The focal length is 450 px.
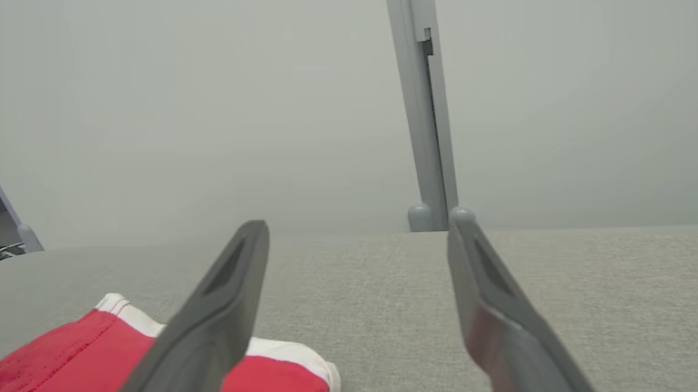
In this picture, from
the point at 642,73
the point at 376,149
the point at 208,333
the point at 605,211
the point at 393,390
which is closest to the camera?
the point at 208,333

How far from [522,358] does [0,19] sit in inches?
41.78

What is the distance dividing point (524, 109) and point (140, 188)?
0.730m

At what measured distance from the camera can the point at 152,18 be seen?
0.712 metres

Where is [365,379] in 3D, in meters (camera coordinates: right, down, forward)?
(0.009, 0.100, 0.244)

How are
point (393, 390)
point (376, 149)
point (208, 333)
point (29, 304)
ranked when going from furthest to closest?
point (376, 149)
point (29, 304)
point (393, 390)
point (208, 333)

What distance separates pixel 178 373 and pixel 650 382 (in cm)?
22.6

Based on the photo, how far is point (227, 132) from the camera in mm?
767

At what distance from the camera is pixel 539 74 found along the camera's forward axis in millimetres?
553

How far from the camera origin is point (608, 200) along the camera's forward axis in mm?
596

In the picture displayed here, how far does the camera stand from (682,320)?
0.782 feet

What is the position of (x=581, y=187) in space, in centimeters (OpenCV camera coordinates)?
(31.3, -1.1, 60.0)

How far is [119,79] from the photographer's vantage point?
788 millimetres

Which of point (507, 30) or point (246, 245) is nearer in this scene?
point (246, 245)

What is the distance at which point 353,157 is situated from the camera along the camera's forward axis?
0.712m

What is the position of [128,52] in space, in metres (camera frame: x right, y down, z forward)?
(-0.375, -0.243, 0.756)

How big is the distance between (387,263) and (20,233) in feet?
3.585

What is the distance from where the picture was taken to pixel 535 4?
20.45 inches

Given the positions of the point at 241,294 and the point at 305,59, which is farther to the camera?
the point at 305,59

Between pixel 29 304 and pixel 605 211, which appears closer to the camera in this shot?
pixel 29 304

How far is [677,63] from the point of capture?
497 millimetres

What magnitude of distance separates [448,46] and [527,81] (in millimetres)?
108

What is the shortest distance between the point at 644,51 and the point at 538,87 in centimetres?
11.8
